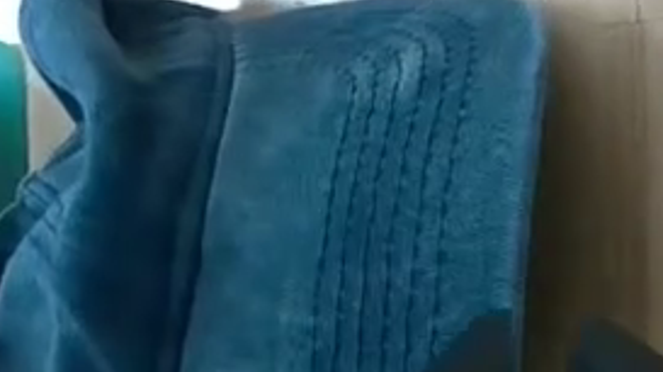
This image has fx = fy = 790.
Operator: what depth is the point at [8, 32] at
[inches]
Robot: Somewhere near 14.7 inches.
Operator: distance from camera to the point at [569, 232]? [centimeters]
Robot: Maybe 17.4 centimeters.
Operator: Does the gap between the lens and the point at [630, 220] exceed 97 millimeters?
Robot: yes
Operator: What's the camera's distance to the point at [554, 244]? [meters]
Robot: The point at [554, 244] sits about 0.177 meters away.
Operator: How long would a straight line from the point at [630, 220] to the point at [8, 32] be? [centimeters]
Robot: I get 30.0 centimeters.
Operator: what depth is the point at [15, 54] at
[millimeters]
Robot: It's roughly 376 millimeters from the lens.
